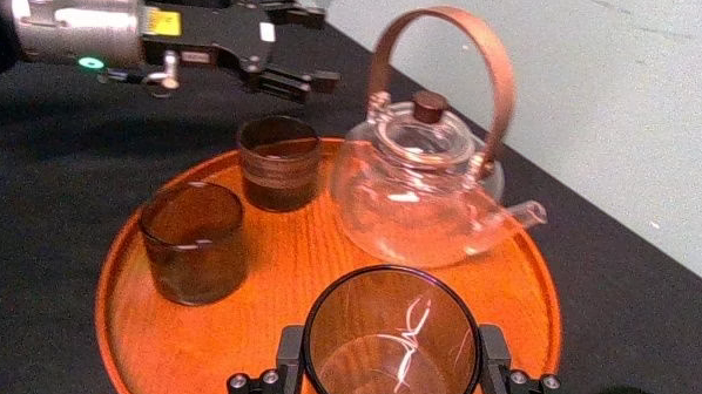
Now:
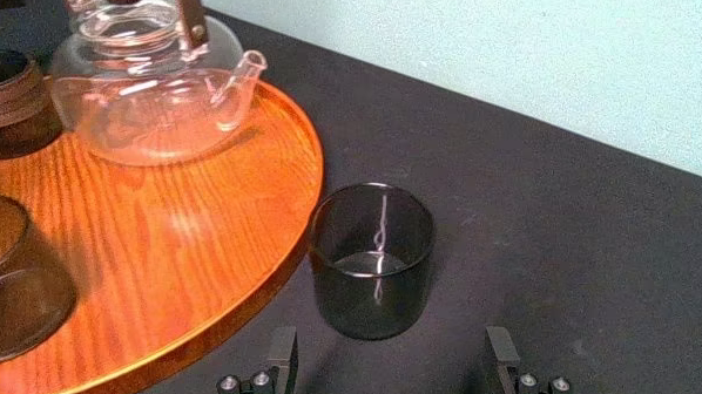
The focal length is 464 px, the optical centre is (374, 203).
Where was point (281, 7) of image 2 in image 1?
[514, 120]
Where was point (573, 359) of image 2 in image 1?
out of view
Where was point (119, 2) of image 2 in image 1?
[421, 120]
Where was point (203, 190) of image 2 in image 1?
hidden
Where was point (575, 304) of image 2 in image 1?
out of view
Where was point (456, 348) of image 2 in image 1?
out of view
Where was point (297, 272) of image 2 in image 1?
out of view
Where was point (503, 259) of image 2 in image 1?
out of view
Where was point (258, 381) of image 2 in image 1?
on the gripper
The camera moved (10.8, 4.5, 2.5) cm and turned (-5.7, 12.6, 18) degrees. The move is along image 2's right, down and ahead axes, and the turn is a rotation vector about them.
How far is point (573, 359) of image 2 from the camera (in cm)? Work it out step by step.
Match in image 1: out of view, so can't triangulate
Depth: about 24.6 cm
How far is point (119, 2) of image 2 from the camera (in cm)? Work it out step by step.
Match in image 1: (421, 120)
Lens distortion: small
Without the rotation = (421, 120) rotated by (5.7, -12.6, -18) degrees = (284, 76)
Shift in x = 284 - 119 = 165 px
Pixels from centre = 284 - 374 = -90 px
Depth = (focal length * move right - pixels from centre * move ahead) / shift = (464 * 10.8 - (-90) * 2.5) / 165 = (5011.2 - (-225)) / 165 = 5236.2 / 165 = 31.7 cm
